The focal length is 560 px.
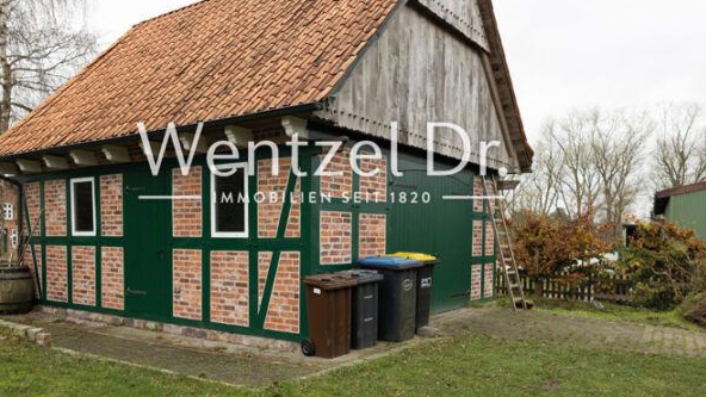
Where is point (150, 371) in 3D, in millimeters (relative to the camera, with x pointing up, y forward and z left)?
(-1897, 6210, 2230)

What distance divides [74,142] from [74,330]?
311cm

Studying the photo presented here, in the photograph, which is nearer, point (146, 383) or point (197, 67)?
point (146, 383)

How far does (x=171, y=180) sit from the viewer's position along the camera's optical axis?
8.64 metres

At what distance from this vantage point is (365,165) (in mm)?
8188

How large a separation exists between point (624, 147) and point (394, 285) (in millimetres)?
31558

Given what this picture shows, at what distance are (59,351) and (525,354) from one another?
602 cm

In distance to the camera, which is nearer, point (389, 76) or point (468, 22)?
point (389, 76)

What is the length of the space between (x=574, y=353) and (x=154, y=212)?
21.1ft

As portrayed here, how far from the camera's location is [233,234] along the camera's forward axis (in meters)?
7.93

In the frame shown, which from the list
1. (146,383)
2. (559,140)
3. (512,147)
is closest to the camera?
(146,383)

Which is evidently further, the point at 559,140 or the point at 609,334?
the point at 559,140

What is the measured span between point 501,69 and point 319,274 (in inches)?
279

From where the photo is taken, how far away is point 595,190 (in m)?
35.2

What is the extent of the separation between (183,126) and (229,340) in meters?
3.08

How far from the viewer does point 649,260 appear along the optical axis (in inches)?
479

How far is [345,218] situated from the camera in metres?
7.79

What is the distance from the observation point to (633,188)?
3529cm

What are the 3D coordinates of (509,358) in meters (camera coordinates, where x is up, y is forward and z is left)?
(-1.98, 7.27, -1.94)

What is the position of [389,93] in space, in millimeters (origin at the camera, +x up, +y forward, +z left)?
(1538, 8170, -526)

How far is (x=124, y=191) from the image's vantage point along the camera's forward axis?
9.35m

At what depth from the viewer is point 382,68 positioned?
7.96 meters

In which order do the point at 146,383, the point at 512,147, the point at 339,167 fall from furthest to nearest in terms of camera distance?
the point at 512,147 → the point at 339,167 → the point at 146,383
